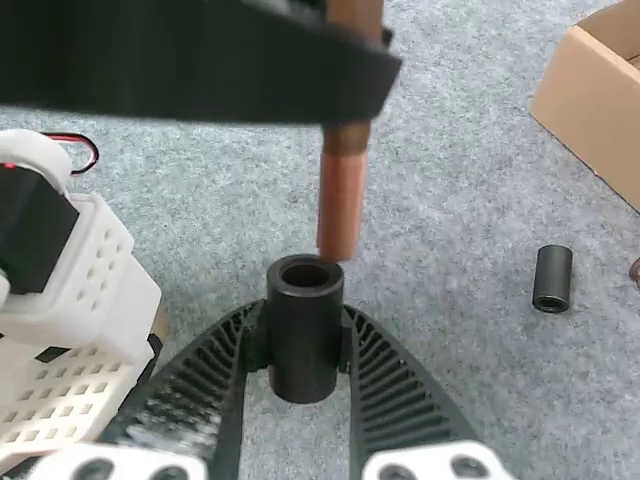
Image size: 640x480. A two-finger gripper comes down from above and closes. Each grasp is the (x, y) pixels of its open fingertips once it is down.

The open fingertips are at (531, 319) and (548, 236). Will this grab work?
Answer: Yes

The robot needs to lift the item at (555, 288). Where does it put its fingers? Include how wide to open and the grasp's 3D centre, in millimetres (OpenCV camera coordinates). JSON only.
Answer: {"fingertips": [[512, 268], [587, 289]], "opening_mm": 40, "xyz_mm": [130, 25, 253]}

